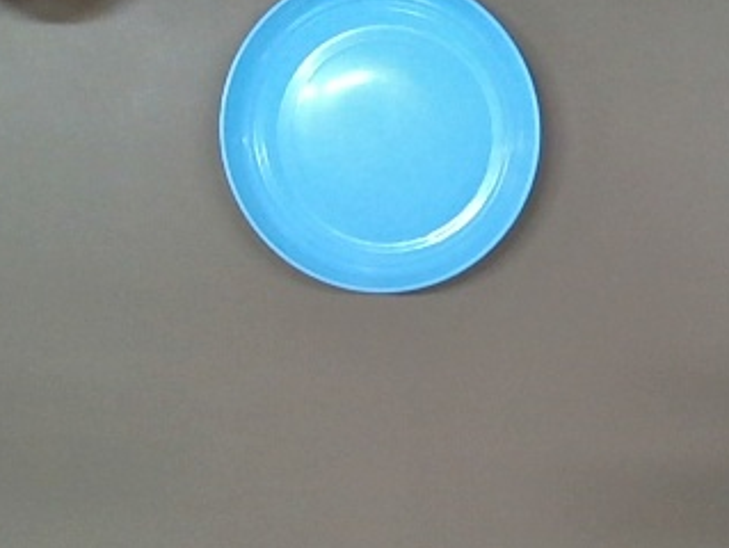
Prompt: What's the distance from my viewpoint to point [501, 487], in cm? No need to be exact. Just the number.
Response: 60

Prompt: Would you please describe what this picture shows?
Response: A shiny, round blue plate sits on a plain grayish-brown surface, with a dark brownish object partly visible in the top left corner.

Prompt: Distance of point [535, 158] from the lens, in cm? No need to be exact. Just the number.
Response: 55

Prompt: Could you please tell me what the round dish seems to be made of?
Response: It seems to be made of plastic.

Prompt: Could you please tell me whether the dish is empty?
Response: Yes, the dish is empty.

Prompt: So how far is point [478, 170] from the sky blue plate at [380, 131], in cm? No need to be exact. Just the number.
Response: 7

